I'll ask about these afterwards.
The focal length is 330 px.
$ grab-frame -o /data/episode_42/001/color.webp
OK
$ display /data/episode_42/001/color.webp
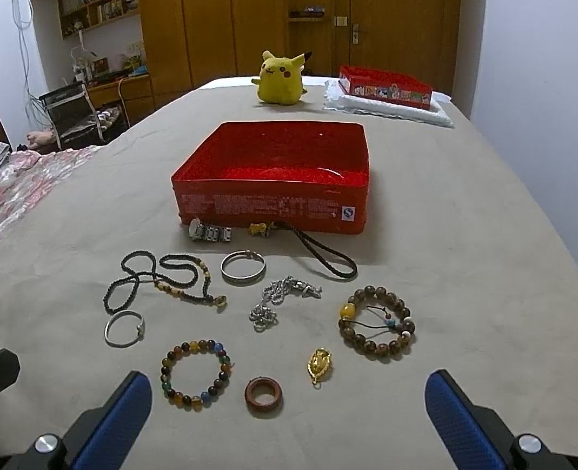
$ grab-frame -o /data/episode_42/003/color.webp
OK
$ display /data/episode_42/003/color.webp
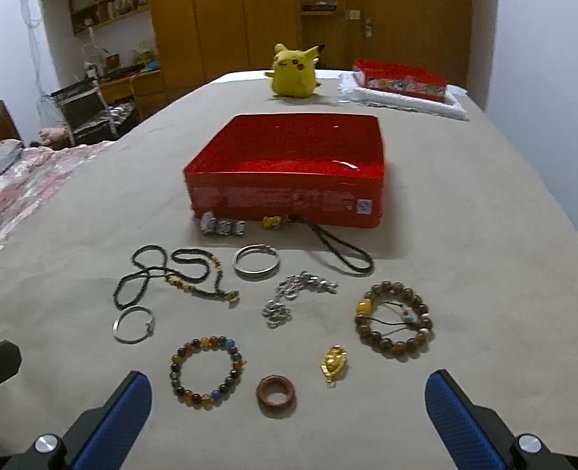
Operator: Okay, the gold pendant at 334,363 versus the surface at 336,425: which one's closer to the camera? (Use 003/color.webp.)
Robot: The surface at 336,425
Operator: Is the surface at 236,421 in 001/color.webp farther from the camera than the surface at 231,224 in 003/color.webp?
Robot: Nope
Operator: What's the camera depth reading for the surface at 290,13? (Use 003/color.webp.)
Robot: 189.6 cm
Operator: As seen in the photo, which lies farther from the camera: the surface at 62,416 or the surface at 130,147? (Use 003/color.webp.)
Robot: The surface at 130,147
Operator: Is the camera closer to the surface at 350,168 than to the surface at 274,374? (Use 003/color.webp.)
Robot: Nope
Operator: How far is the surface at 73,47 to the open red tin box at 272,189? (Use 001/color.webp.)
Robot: 353.6 cm
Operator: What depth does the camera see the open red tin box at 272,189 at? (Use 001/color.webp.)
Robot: 38.5 cm
